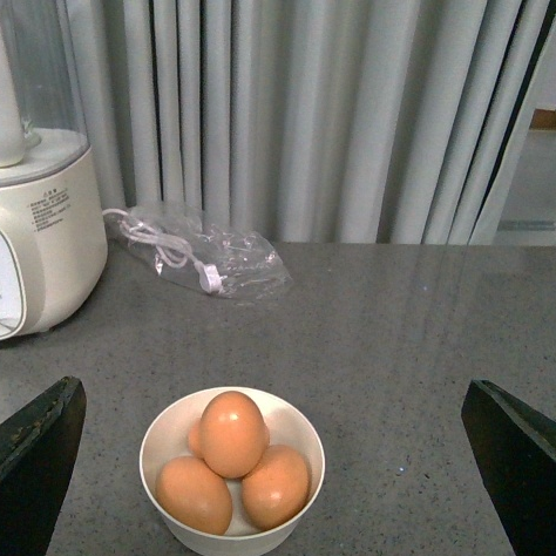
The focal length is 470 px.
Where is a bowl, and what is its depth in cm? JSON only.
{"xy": [165, 442], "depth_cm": 32.2}
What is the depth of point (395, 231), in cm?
72.0
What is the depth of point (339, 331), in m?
0.50
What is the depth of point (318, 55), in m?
0.56
